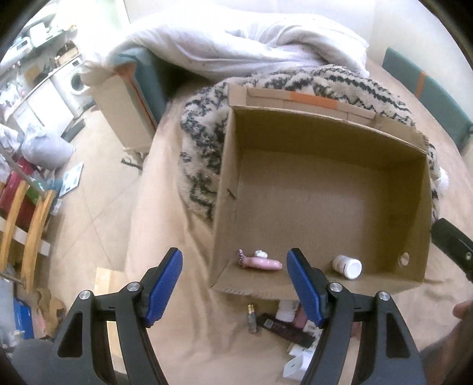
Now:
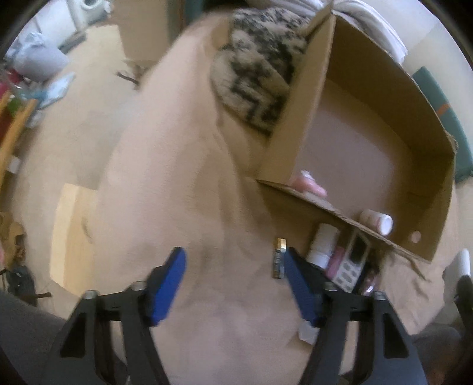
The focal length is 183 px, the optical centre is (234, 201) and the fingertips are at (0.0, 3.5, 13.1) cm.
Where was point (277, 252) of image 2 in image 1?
[249, 315]
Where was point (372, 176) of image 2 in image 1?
[336, 224]
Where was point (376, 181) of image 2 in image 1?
[342, 226]
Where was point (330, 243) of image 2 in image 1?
[292, 306]
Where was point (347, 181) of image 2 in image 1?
[306, 242]
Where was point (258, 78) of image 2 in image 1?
[205, 186]
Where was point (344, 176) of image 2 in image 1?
[302, 238]
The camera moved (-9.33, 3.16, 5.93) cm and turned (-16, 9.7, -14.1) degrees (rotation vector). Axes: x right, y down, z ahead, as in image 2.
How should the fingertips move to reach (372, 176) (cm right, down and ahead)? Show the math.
Same point in image 1: (336, 224)
Lens distortion: too large to triangulate
Depth by eye ~ 20.7 cm
Right of the camera ~ 20.1 cm
Down from the camera ~ -3.7 cm
Offset = (right, down, depth) - fingertips = (20.1, -3.7, 20.7) - (0.0, 3.5, 13.1) = (20.1, -7.2, 7.6) cm
Between the fingers? no
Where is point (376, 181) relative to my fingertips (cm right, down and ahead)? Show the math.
Same point in image 1: (342, 226)
Lens distortion: too large to triangulate
Depth by eye ~ 20.8 cm
Right of the camera ~ 21.0 cm
Down from the camera ~ -3.0 cm
Offset = (right, down, depth) - fingertips = (21.0, -3.0, 20.8) - (0.0, 3.5, 13.1) = (21.0, -6.5, 7.7) cm
Between the fingers? no
